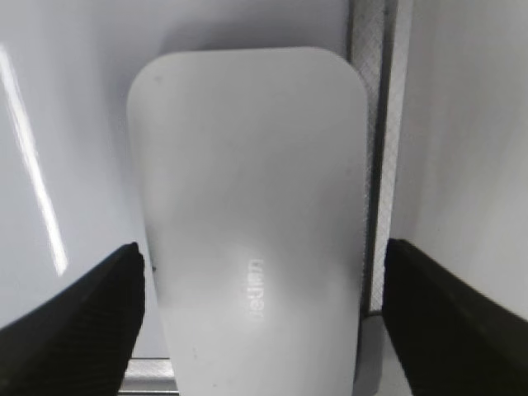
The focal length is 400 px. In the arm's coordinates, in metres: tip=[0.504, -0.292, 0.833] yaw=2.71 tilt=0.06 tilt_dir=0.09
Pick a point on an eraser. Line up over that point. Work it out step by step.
Eraser: at (252, 223)
Going straight down, the gripper lands at: (261, 267)
Error right in the image ~ -0.003 m
Error up in the image ~ 0.015 m
Image right, in the arm's axes = (cos(yaw), sin(yaw)) = (cos(2.71), sin(2.71)) = (-0.908, 0.418)
Image up, in the arm's axes = (-sin(yaw), cos(yaw)) = (-0.418, -0.908)
Move = error right * image right + error up * image up = -0.003 * (-0.908, 0.418) + 0.015 * (-0.418, -0.908) = (-0.004, -0.015) m
Target = tip + move = (0.504, -0.292) + (-0.004, -0.015) = (0.500, -0.307) m
Length of the move = sqrt((-0.004)**2 + (-0.015)**2) = 0.016 m
Already lined up (within 0.02 m)? 0.016 < 0.02, so yes
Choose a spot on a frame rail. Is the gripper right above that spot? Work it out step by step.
Frame rail: at (379, 124)
Going straight down, the gripper lands at: (261, 267)
Error right in the image ~ 0.036 m
Error up in the image ~ 0.036 m
Image right, in the arm's axes = (cos(yaw), sin(yaw)) = (cos(2.71), sin(2.71)) = (-0.908, 0.418)
Image up, in the arm's axes = (-sin(yaw), cos(yaw)) = (-0.418, -0.908)
Move = error right * image right + error up * image up = 0.036 * (-0.908, 0.418) + 0.036 * (-0.418, -0.908) = (-0.048, -0.018) m
Target = tip + move = (0.504, -0.292) + (-0.048, -0.018) = (0.456, -0.310) m
Length of the move = sqrt((-0.048)**2 + (-0.018)**2) = 0.051 m
Lined up (within 0.02 m)? 0.051 >= 0.02, so no
